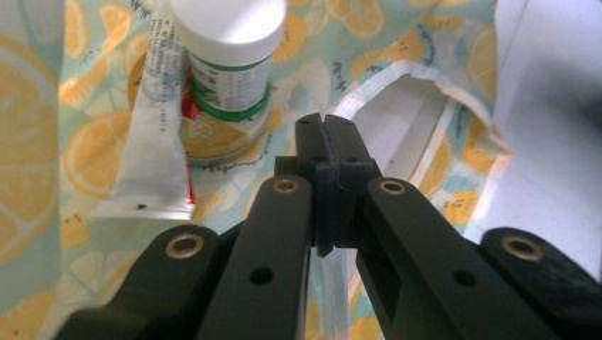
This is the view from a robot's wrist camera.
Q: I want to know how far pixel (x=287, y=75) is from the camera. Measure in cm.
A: 20.1
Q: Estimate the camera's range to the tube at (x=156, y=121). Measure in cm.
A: 12.2
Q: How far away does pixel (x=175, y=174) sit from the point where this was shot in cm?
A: 12.1
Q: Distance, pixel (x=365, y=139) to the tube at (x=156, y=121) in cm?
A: 12.1
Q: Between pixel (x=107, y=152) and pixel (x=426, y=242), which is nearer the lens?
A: pixel (x=426, y=242)
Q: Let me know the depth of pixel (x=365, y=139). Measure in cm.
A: 19.4
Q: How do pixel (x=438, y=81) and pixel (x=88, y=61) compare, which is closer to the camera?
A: pixel (x=88, y=61)
